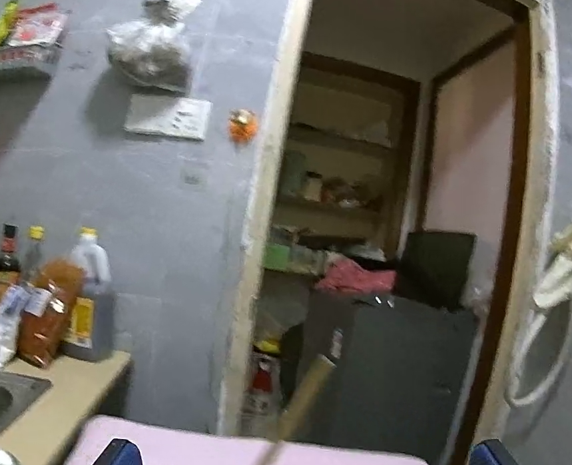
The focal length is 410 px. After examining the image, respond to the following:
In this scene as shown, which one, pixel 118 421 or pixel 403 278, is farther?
pixel 403 278

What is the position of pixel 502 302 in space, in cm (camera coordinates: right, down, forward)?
(60.3, 17.1, 101.6)

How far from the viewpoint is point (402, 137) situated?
7.233 ft

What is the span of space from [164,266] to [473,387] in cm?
91.1

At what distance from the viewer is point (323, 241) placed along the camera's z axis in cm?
216.7

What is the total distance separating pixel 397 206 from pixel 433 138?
43.2 centimetres

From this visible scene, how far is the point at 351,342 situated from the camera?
4.066ft

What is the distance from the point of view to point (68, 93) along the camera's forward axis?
0.800 m

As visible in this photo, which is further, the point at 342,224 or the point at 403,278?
the point at 342,224

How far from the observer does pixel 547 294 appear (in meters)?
0.830

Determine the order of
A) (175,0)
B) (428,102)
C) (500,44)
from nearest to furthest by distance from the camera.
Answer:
(175,0)
(500,44)
(428,102)

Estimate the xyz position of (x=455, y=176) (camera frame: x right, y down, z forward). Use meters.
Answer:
(0.762, -0.287, 1.761)

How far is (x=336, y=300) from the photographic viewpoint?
1.433m

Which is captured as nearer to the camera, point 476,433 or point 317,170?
point 476,433

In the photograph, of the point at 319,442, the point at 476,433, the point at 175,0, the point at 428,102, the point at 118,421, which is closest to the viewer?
the point at 118,421

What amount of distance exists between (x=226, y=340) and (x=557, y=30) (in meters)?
1.330

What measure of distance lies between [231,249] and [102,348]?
33.2 centimetres

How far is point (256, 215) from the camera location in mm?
867

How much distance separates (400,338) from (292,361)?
0.687 meters

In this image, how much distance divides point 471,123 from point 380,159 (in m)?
0.686

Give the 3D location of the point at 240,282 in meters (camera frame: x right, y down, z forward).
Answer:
(-0.095, 0.103, 0.851)

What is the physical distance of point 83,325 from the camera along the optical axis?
2.284 feet

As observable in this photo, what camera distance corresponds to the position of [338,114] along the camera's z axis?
7.449 feet
